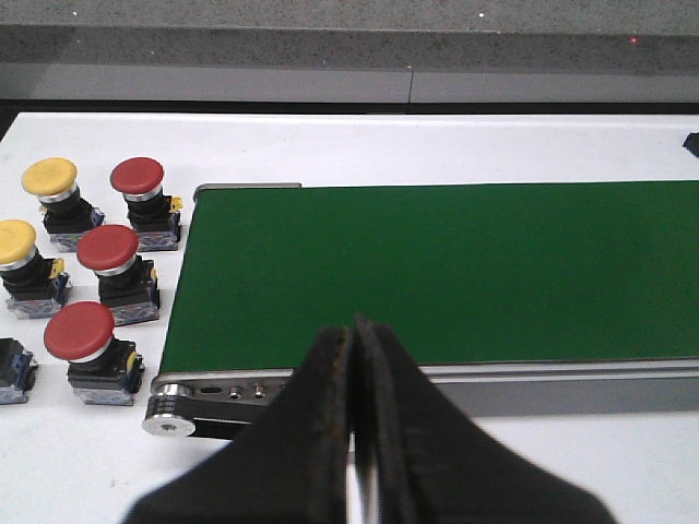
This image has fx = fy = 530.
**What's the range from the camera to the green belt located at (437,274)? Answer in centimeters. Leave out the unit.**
34.9

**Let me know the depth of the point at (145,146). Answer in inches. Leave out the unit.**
21.0

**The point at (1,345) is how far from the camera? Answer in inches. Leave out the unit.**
13.5

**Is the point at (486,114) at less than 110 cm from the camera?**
yes

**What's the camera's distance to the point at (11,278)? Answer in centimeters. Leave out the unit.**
36.5

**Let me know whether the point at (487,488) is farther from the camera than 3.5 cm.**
yes

